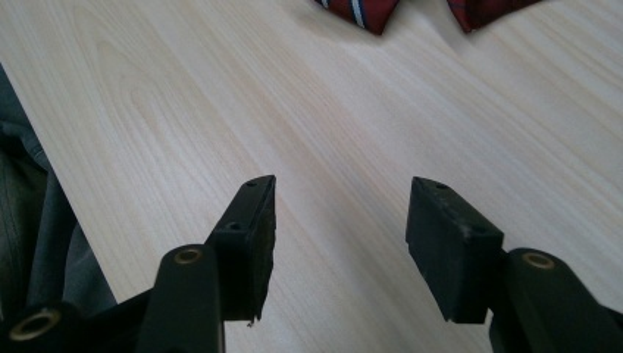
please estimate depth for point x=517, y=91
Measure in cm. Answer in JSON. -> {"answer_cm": 16.0}
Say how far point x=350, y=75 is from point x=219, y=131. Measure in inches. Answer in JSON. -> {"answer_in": 3.2}
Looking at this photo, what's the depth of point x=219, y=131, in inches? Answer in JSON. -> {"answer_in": 7.3}
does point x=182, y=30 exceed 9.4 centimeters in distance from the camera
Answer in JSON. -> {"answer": true}
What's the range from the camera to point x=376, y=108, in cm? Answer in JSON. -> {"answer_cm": 17.2}
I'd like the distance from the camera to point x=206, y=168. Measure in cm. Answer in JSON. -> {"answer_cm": 18.3}
